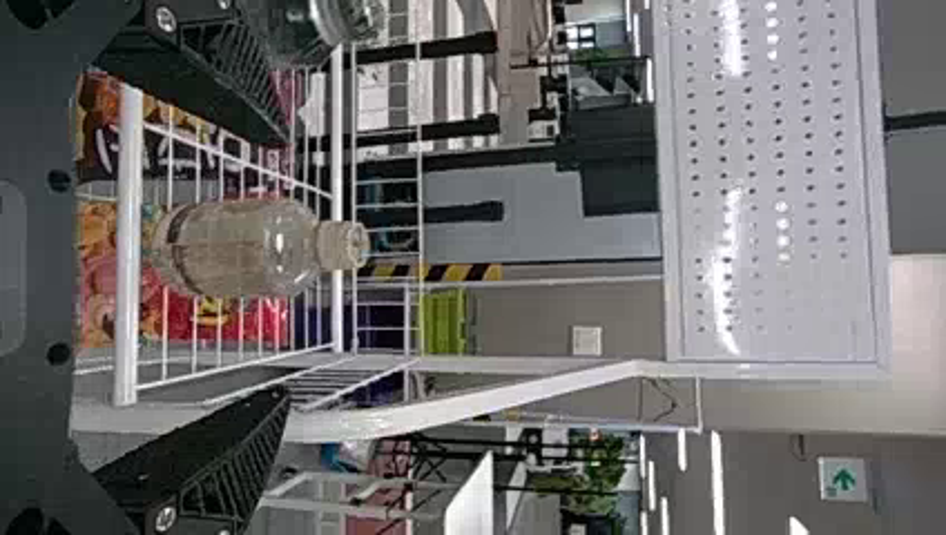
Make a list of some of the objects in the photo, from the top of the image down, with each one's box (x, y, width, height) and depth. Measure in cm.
- white perforated metal panel: [654, 0, 234, 363], 44.4 cm
- clear plastic bottle: [149, 198, 219, 98], 28.1 cm
- green exit sign: [819, 457, 51, 45], 252.8 cm

